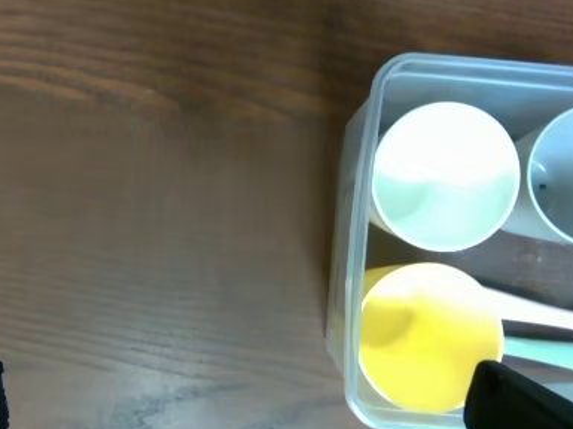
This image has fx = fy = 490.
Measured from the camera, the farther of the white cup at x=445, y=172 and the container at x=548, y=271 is the container.
